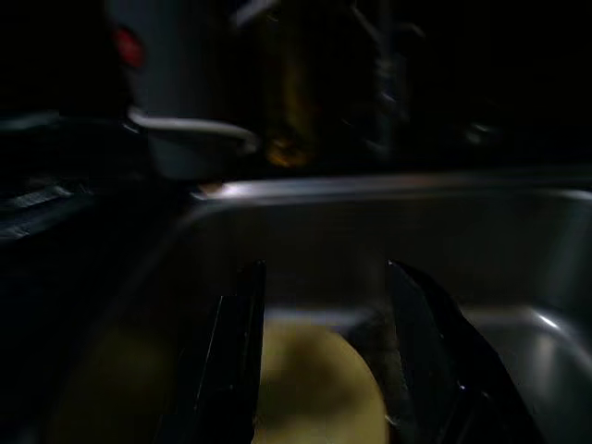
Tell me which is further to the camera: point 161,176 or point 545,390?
point 161,176

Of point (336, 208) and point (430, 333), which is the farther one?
point (336, 208)

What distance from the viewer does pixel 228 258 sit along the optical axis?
476 mm

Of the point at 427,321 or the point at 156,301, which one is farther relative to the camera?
the point at 156,301

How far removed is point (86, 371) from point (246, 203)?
24.2cm

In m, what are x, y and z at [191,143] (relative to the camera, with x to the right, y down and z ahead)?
(-0.124, -0.086, 0.450)

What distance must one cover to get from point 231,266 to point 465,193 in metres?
0.294

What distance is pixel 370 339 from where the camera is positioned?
466mm

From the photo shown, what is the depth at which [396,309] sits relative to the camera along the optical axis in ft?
0.332

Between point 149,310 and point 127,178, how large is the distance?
0.221 meters

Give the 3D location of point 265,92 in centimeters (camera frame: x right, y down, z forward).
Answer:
(-3.5, -14.7, 44.7)

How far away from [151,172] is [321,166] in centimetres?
23.2

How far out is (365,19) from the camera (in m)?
0.426

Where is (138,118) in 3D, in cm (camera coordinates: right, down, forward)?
(-18.8, -11.6, 45.0)

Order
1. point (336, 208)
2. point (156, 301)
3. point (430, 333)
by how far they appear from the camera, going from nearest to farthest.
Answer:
point (430, 333)
point (156, 301)
point (336, 208)

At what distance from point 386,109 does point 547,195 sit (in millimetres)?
197

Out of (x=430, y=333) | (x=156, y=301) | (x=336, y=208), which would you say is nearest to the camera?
(x=430, y=333)

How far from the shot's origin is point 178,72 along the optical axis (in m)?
0.409

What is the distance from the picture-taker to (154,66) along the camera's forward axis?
0.405 m

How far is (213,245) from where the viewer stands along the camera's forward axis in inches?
18.13

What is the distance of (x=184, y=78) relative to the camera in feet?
1.355

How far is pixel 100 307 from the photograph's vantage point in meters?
0.300
